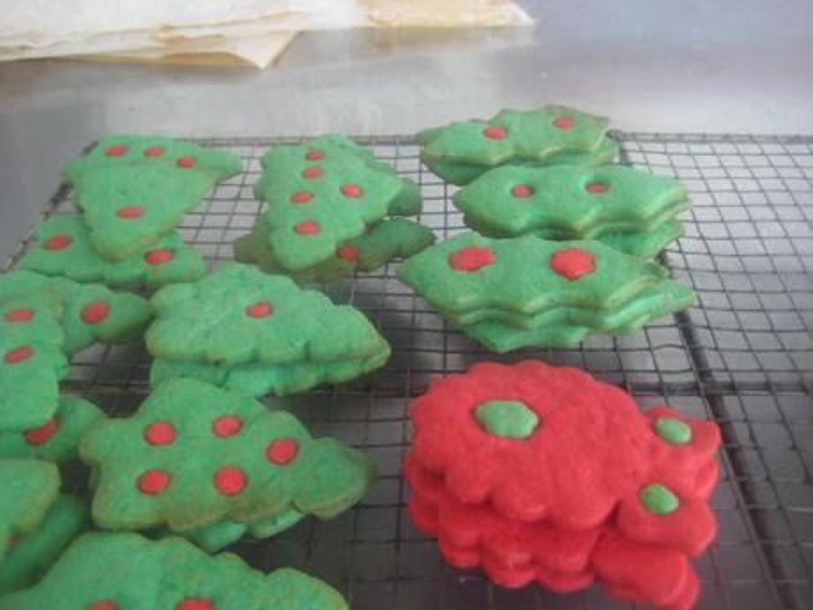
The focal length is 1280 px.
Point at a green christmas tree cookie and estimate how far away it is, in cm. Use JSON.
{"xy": [214, 464], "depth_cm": 33.7}
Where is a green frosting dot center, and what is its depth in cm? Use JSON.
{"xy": [506, 418], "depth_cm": 32.7}
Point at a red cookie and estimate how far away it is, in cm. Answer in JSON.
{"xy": [562, 481], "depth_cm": 31.0}
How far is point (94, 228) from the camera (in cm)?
41.7
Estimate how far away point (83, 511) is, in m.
0.34
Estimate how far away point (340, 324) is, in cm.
37.0
